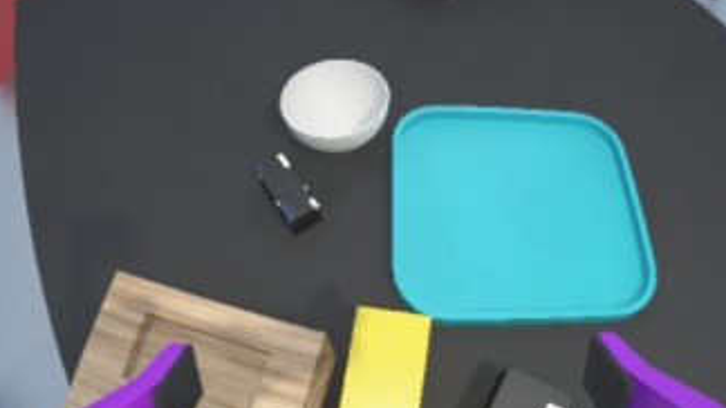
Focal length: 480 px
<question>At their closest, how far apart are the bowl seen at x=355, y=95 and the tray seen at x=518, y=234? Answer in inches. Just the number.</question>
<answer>0.6</answer>
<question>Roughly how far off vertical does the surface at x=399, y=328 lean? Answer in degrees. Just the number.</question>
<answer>90</answer>
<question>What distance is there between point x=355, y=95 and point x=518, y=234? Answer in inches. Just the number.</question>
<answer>7.7</answer>
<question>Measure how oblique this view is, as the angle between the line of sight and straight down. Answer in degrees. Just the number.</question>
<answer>31</answer>
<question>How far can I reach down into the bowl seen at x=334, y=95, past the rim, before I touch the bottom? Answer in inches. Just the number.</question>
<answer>1.9</answer>
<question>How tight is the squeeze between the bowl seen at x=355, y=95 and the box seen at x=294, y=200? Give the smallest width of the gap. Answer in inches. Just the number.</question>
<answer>0.7</answer>
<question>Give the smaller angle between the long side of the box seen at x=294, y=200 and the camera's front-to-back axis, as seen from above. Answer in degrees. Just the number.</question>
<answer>29</answer>
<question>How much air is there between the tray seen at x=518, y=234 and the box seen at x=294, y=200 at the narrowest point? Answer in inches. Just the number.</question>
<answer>2.3</answer>
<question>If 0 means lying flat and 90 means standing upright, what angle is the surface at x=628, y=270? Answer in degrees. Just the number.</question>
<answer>1</answer>
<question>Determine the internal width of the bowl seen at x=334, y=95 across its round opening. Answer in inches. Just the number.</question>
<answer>3.5</answer>
